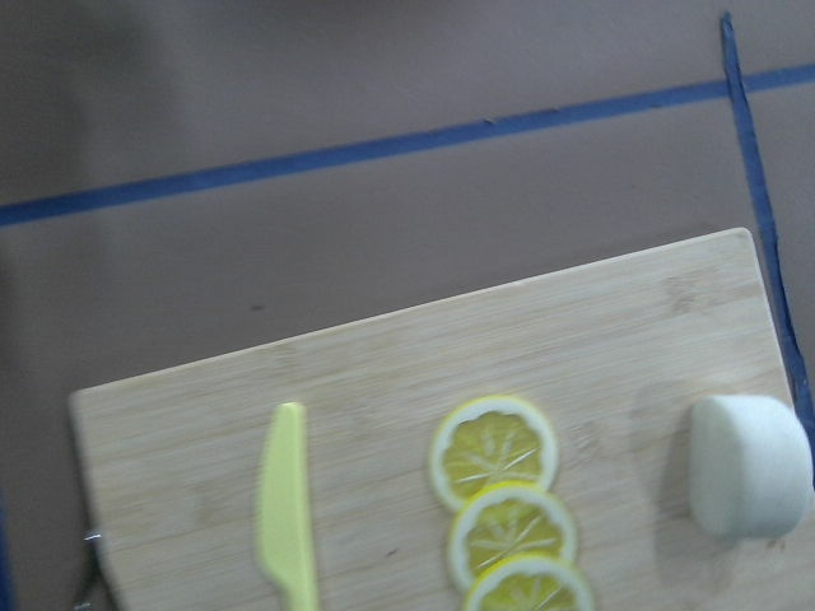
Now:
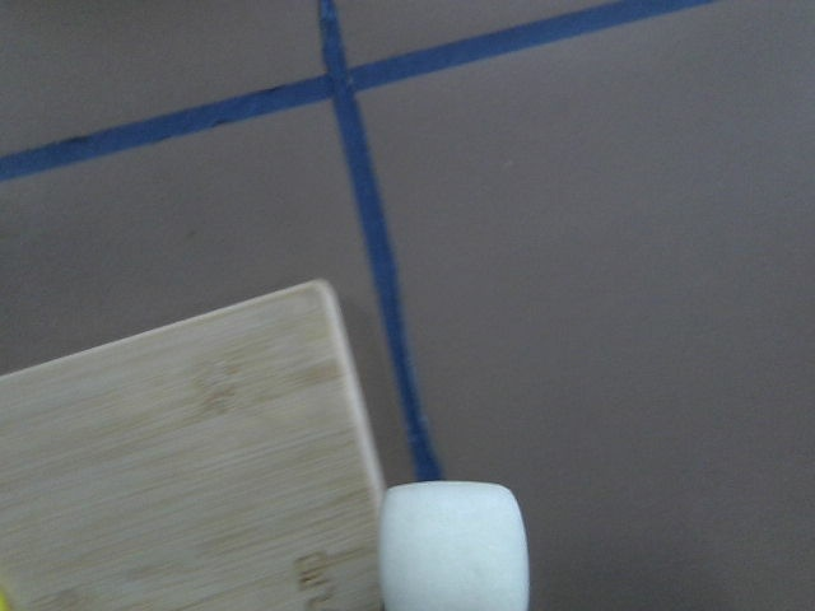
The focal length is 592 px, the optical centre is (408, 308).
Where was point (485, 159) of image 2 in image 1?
out of view
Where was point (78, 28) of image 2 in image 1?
[551, 25]
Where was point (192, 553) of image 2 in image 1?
[669, 402]
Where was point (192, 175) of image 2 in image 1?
[636, 144]
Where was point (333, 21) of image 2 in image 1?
[731, 38]
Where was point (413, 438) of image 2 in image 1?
[787, 340]
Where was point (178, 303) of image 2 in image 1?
[630, 236]
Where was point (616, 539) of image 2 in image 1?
out of view
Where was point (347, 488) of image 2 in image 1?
[766, 366]
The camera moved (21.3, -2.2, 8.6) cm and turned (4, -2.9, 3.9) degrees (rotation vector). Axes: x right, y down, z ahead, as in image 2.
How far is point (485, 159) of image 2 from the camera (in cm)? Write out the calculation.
Match in image 1: out of view, so can't triangulate
Depth by eye ≈ 22.9 cm
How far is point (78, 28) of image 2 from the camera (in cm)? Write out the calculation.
Match in image 1: (551, 25)
Lens distortion: small
With the camera's turn undone = (551, 25) rotated by (-4, 2.9, -3.9) degrees = (560, 61)
Disparity in x = 560 − 78 = 482 px
Pixels from centre = 560 − 408 = 152 px
Depth = (focal length × move right − pixels from centre × move ahead) / disparity = (592 × 21.3 − 152 × 8.6) / 482 = (12609.6 − 1307.2) / 482 = 11302.4 / 482 = 23.4 cm
